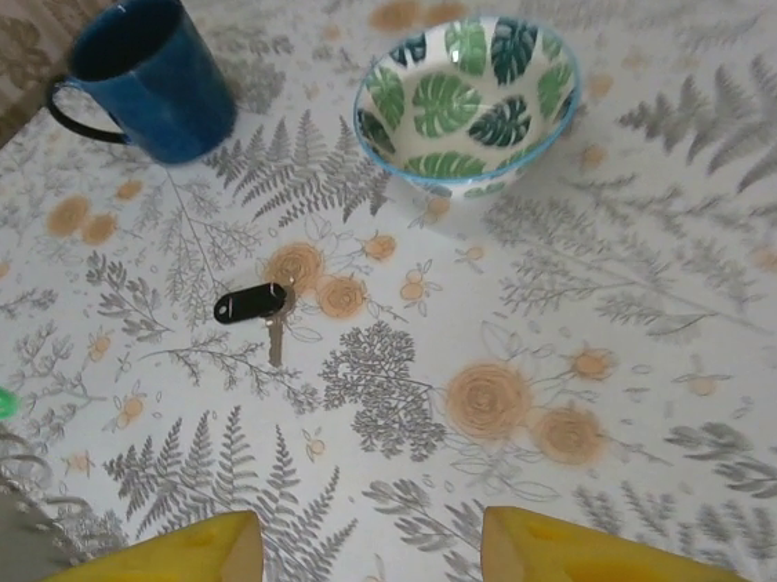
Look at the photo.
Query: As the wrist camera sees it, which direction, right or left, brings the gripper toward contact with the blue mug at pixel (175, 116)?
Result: left
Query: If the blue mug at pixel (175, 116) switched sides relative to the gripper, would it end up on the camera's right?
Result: yes
